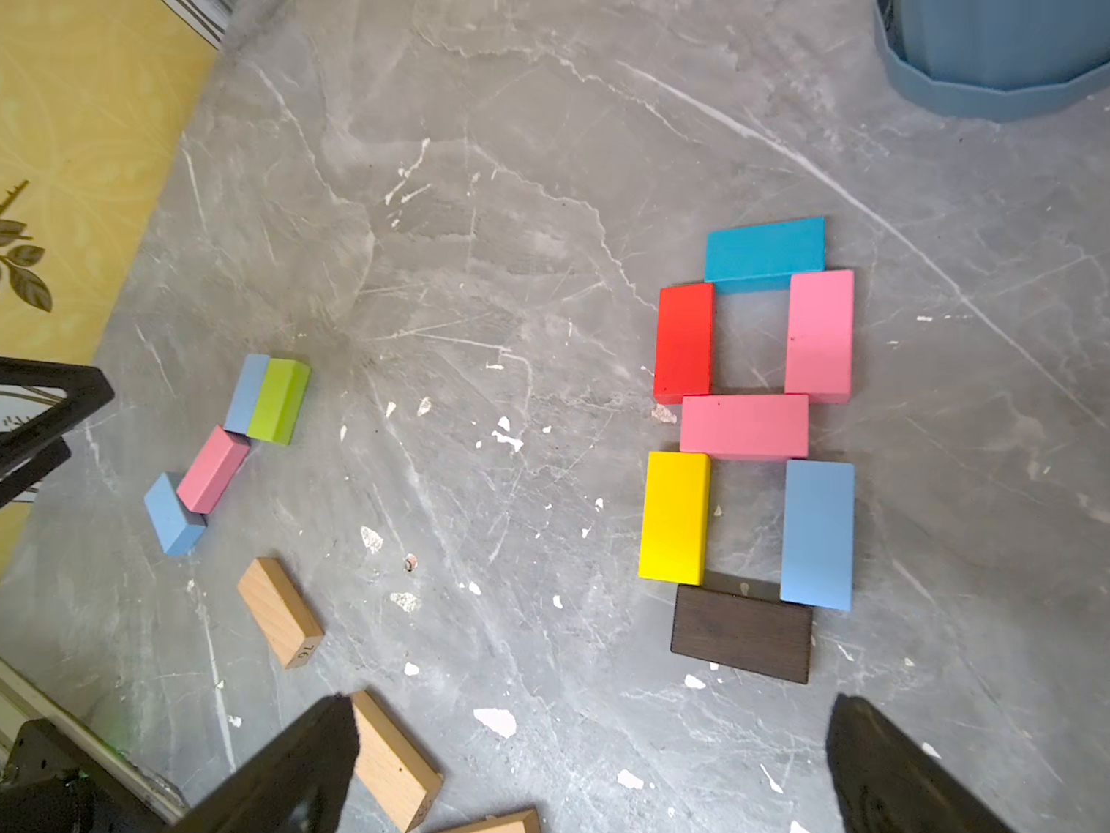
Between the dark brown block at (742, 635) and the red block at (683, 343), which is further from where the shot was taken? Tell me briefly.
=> Probably the red block.
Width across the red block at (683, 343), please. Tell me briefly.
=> Just about 3.0 cm.
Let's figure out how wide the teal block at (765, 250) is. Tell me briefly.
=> About 3.2 cm across.
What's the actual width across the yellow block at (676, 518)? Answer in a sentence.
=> I'd say 3.0 cm.
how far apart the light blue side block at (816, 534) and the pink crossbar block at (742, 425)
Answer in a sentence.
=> That's roughly 5.7 cm.
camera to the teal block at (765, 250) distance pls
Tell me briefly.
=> 26.0 cm, roughly.
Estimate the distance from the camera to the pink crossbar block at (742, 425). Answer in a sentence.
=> Its depth is about 24.4 cm.
